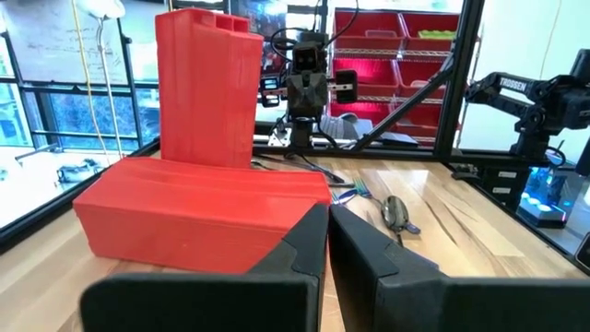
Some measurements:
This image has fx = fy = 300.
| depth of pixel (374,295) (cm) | 6 |
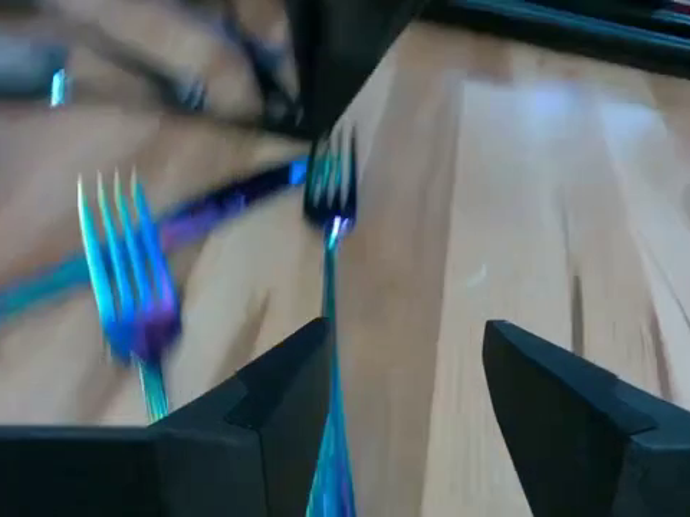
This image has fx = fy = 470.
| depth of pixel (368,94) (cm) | 28 |
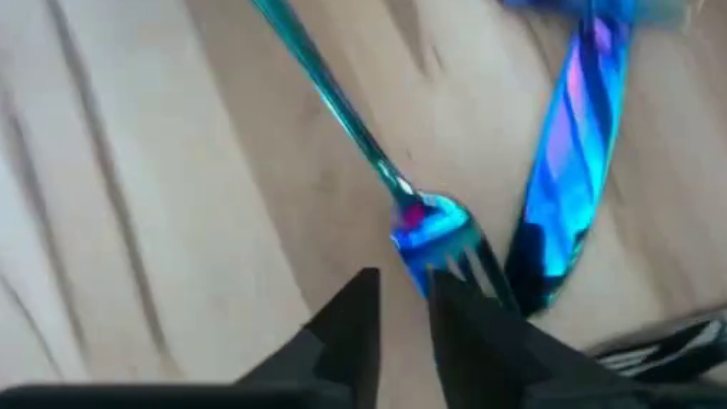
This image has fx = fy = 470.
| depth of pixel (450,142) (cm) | 14 |
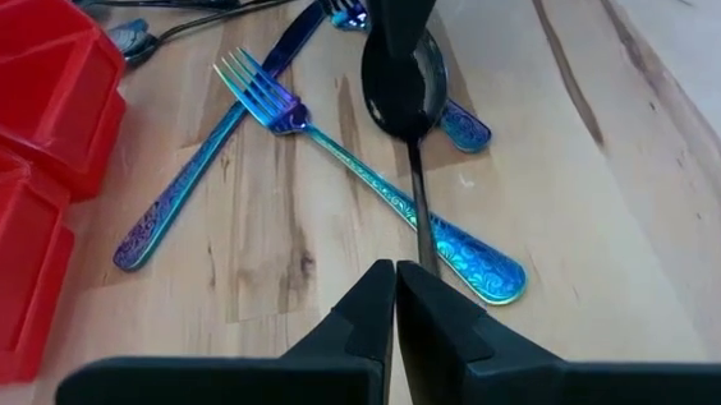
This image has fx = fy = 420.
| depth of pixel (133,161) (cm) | 25 |
